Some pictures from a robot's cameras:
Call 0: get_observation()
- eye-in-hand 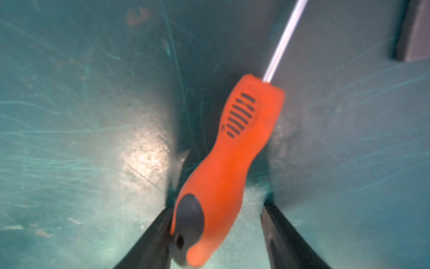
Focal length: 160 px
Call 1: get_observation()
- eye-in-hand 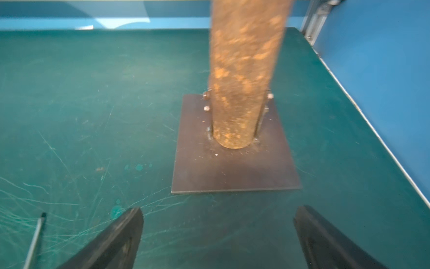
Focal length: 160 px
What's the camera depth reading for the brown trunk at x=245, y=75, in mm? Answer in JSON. {"estimate_mm": 120}
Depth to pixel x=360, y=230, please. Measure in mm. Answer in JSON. {"estimate_mm": 171}
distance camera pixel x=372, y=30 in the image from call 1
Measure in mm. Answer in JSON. {"estimate_mm": 243}
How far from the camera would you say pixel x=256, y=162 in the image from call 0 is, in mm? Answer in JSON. {"estimate_mm": 83}
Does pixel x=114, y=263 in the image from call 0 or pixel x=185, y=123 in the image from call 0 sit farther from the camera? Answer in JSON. {"estimate": "pixel x=114, y=263 in the image from call 0"}
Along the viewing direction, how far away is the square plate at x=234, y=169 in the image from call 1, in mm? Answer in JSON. {"estimate_mm": 199}
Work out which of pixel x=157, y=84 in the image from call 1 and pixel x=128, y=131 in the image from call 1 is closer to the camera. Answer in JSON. {"estimate": "pixel x=128, y=131 in the image from call 1"}
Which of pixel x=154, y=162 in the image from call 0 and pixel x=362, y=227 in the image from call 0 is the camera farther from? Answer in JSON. {"estimate": "pixel x=362, y=227 in the image from call 0"}
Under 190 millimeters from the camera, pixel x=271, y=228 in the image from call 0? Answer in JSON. {"estimate": true}
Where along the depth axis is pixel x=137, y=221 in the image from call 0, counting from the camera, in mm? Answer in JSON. {"estimate_mm": 101}
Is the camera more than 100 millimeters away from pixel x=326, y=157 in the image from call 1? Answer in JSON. {"estimate": true}
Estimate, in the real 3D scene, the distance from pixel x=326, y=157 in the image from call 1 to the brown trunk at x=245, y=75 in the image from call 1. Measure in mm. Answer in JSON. {"estimate_mm": 169}
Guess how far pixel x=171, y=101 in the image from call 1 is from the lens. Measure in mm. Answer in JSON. {"estimate_mm": 260}
